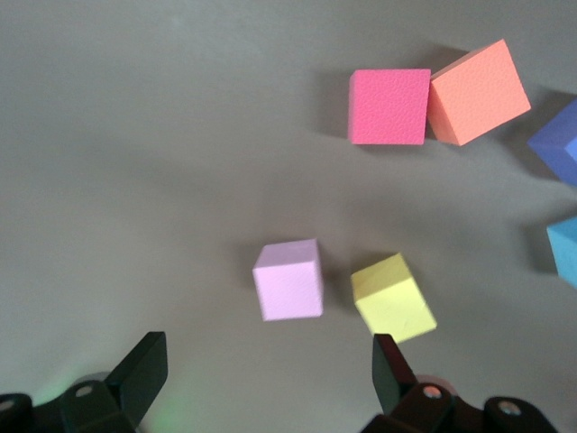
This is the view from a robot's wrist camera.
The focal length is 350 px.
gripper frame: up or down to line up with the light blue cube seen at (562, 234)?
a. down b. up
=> b. up
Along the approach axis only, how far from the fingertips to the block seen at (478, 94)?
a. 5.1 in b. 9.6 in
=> a. 5.1 in
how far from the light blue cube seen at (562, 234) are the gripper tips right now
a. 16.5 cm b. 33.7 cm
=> b. 33.7 cm
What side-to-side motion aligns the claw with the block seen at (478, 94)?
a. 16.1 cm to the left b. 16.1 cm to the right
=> b. 16.1 cm to the right
